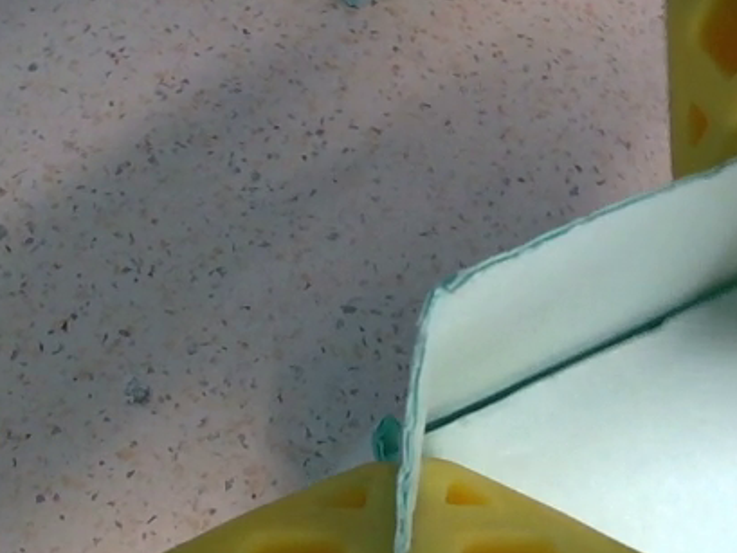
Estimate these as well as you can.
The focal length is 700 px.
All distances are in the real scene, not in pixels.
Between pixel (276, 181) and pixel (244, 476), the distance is 10.0 cm.
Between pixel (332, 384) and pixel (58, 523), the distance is 9.1 cm.
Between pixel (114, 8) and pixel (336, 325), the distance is 14.7 cm.
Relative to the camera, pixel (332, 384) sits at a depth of 23.3 cm.
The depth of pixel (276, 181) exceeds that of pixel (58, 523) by 3.7 cm.
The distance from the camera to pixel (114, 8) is 26.2 cm.
